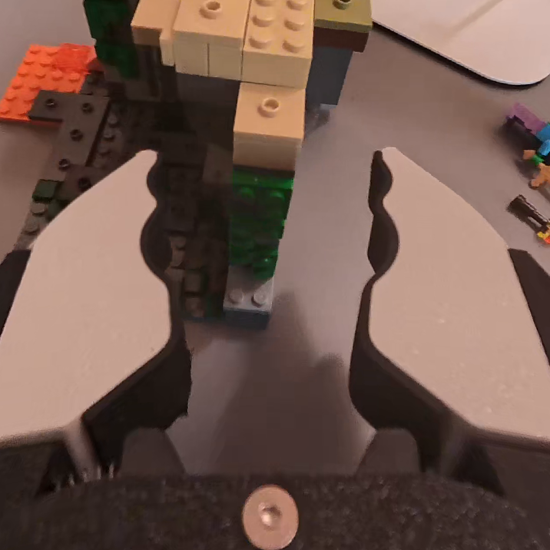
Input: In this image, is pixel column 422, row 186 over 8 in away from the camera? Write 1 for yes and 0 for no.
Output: 0
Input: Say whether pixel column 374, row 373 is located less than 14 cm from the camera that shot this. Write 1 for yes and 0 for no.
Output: 1
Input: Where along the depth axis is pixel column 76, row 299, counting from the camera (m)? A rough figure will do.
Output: 0.08
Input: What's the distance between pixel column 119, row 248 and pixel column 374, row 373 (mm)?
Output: 51
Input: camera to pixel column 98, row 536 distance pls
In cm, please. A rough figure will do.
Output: 5
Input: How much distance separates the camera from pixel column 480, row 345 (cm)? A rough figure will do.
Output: 8
